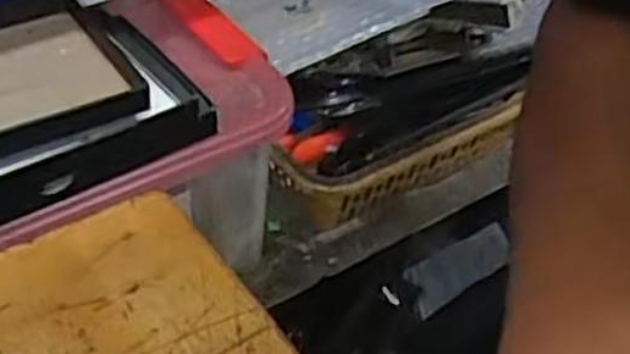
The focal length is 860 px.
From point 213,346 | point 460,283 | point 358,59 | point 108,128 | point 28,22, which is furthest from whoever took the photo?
point 460,283

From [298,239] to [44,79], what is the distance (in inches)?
9.66

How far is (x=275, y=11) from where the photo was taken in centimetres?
60.6

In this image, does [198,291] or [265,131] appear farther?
[265,131]

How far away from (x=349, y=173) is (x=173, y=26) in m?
0.142

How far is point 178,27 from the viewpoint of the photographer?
0.500m

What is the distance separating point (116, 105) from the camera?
38.1 centimetres

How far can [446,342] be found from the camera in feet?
1.512

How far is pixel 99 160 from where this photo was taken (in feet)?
1.255

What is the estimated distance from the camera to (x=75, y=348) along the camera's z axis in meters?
0.302

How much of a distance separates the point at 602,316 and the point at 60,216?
24.3 cm

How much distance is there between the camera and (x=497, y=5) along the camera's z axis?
22.40 inches

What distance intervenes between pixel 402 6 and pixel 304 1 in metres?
0.070

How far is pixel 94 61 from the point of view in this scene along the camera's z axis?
416 mm

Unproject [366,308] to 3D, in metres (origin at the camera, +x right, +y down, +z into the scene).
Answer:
(0.051, 0.130, 0.846)

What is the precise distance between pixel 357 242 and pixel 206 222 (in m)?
0.153

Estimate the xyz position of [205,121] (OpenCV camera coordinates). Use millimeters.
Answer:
(-54, -27, 419)

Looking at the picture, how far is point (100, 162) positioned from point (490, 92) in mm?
307

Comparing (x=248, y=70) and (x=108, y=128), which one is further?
(x=248, y=70)

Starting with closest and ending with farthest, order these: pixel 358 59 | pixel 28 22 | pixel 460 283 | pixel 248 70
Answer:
pixel 28 22 → pixel 248 70 → pixel 358 59 → pixel 460 283

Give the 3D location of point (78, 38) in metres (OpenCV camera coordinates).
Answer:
(-0.120, -0.070, 0.429)

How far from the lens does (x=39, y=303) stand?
0.315 metres

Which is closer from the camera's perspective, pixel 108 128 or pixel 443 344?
pixel 108 128
